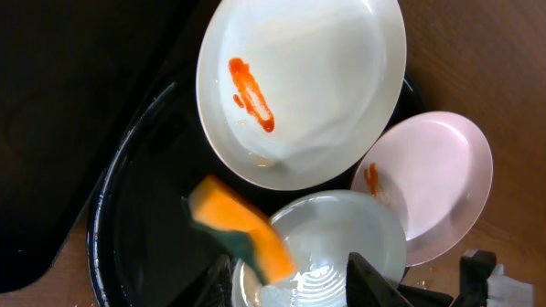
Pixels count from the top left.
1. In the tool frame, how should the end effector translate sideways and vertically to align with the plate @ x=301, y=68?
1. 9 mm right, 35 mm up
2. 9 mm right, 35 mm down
1
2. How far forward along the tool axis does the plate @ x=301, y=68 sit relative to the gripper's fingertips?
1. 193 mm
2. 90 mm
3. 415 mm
1
